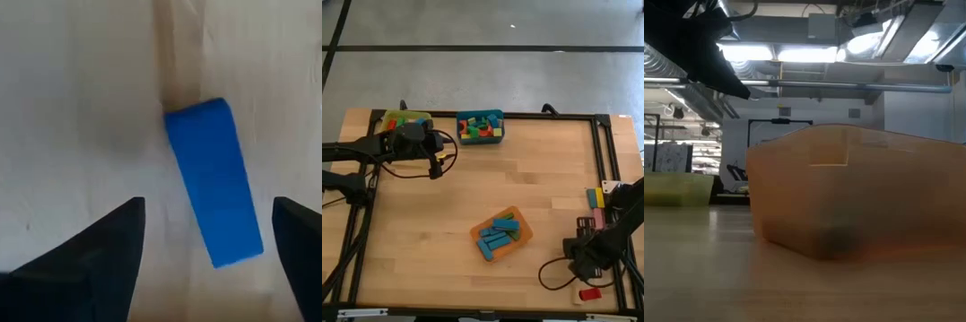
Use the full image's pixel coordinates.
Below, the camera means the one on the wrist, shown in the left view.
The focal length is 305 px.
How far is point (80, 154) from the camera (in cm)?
12.7
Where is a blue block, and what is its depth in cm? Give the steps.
Position in the image: (213, 182)
Edges: (187, 192), (246, 174)
Size in pixels = sqrt((246 - 187)**2 + (192 - 174)**2) = 62 px
Real size ~ 2.5 cm
Depth = focal length * real size / size in pixels = 305 * 2.5 / 62 = 12.3 cm
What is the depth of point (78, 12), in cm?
10.6
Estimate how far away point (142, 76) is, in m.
0.117
